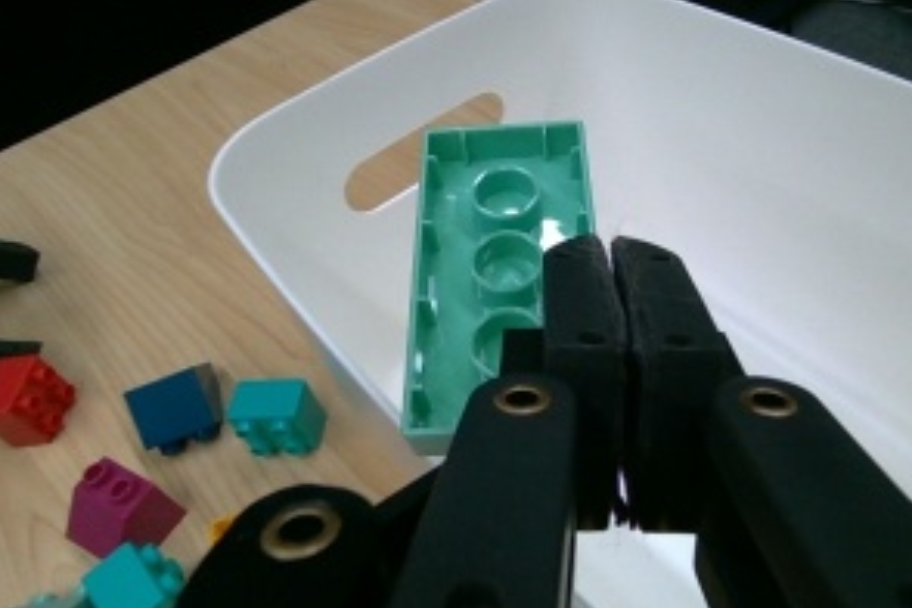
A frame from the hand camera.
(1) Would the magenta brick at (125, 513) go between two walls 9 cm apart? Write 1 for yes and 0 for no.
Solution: 1
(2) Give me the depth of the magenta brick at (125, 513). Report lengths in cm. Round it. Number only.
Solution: 27
